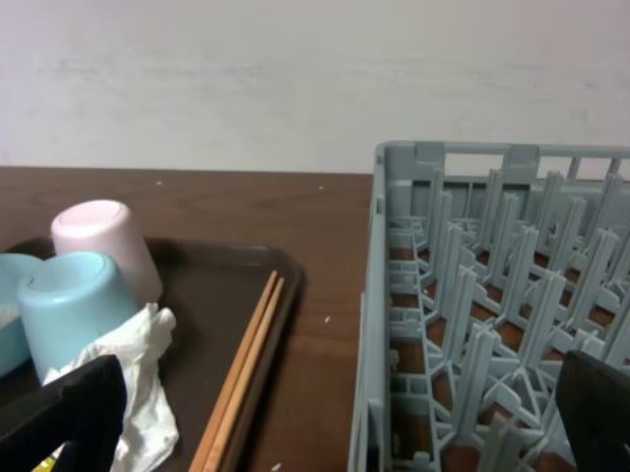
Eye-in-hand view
the brown tray at pixel (215,274) distance from fingertips: 0.329 metres.
